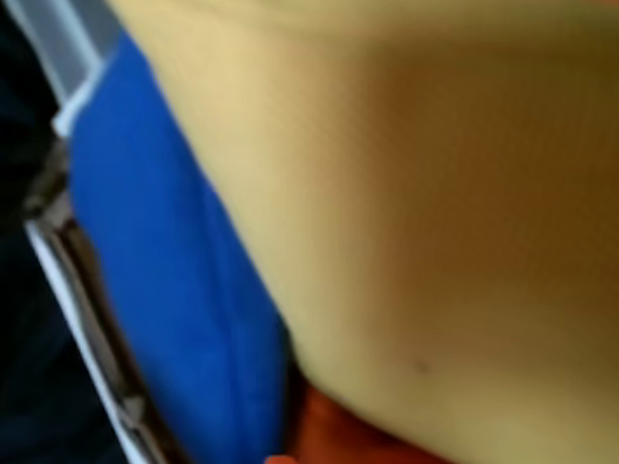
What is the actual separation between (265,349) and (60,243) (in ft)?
0.330

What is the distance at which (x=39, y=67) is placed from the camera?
0.600 metres

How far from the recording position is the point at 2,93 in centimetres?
54.0

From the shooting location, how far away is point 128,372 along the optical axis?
0.552 feet

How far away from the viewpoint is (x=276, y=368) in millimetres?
113

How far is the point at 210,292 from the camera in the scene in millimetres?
110

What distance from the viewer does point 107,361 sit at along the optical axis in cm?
17.0

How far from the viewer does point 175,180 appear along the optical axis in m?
0.107

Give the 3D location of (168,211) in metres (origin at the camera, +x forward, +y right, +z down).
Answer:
(0.109, -0.026, -0.004)

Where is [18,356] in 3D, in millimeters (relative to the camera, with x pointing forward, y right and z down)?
(411, -202, 88)

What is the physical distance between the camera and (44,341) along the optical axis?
416 mm

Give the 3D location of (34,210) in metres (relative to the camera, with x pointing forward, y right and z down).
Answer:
(0.188, -0.089, -0.007)

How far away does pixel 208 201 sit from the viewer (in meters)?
0.107
